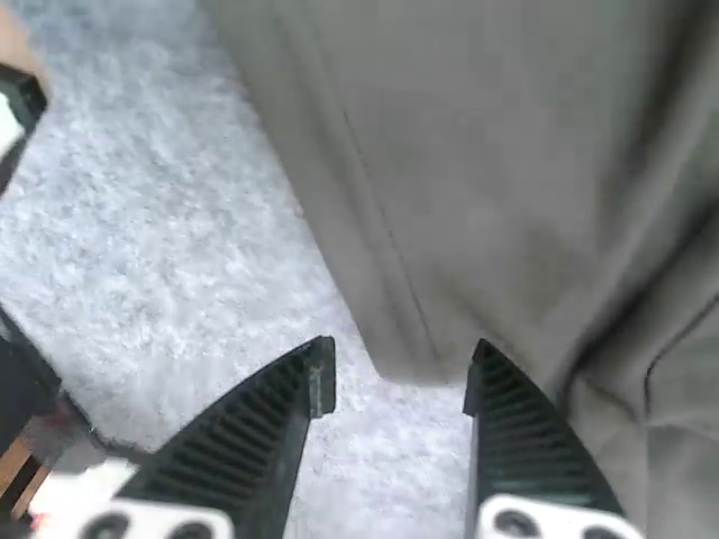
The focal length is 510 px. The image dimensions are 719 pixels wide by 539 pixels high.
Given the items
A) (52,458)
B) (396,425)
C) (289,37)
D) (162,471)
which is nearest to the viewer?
(162,471)

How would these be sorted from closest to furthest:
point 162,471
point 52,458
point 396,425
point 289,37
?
point 162,471 < point 289,37 < point 396,425 < point 52,458

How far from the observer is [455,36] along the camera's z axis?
10.1 centimetres

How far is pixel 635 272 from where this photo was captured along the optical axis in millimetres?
130

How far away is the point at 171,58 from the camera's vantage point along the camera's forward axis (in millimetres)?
110

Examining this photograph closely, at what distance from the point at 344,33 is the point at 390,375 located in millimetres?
104

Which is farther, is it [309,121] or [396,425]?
[396,425]

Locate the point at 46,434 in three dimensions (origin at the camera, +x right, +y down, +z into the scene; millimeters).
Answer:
(-132, 67, 207)

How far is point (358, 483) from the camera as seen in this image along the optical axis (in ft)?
0.678

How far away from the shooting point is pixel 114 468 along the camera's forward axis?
0.218 m

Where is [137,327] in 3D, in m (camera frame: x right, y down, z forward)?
(-0.075, 0.019, 0.164)

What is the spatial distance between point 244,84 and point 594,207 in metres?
0.085

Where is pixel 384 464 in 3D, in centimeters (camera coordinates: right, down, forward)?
(0.6, 7.5, 19.6)

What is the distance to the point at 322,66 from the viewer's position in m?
0.108

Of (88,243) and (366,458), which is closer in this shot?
(88,243)

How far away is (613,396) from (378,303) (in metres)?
0.076

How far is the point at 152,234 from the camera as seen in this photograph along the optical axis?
0.460ft

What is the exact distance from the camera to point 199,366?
17.3cm

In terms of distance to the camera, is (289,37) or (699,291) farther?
(699,291)

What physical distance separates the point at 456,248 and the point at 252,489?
7.6 cm

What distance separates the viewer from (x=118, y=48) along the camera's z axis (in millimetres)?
109

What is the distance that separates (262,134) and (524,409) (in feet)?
0.275

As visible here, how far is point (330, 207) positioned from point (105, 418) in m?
0.139
